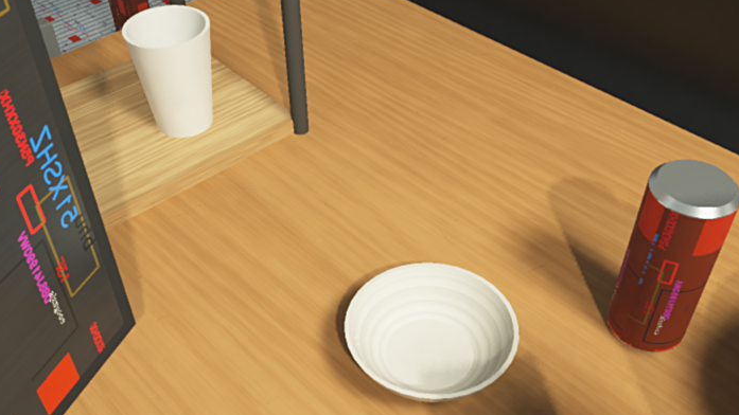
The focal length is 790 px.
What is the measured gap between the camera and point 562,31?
2.786ft

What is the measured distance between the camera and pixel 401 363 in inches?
20.95

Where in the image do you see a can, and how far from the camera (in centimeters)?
(671, 253), 47.7 centimeters

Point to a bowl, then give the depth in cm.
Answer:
(432, 331), 55.2 cm

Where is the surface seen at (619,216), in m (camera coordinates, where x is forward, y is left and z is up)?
(0.646, -0.205, -0.007)

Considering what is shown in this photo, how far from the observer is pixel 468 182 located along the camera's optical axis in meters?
0.679

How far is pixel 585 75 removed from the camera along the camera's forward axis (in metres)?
0.855

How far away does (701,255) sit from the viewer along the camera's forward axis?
0.475 metres

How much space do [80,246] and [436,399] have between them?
0.745 feet

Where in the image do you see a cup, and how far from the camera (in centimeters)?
(174,67), 64.8 centimeters

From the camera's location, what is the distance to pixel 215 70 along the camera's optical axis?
78.8 cm

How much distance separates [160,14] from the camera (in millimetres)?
685

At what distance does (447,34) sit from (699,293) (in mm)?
452

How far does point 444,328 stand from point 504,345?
1.96 inches

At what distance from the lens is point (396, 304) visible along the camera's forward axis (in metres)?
0.559

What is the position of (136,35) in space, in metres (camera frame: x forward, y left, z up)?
(0.675, 0.200, 0.148)
